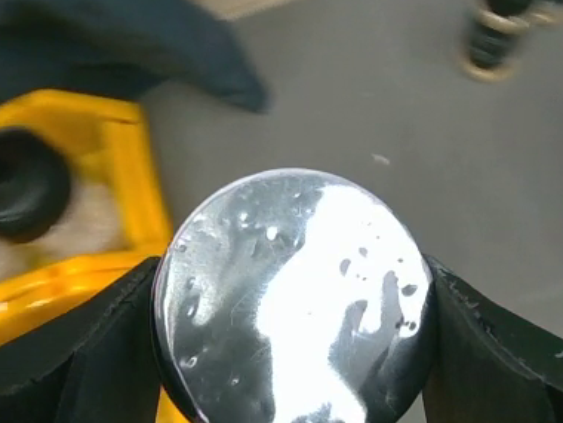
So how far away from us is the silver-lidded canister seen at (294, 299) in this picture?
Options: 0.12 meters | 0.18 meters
0.12 meters
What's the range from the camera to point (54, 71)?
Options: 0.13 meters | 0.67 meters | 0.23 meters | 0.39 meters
0.39 meters
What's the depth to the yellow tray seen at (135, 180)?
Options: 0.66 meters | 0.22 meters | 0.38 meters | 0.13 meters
0.38 meters
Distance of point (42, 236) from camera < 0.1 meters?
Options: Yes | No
No
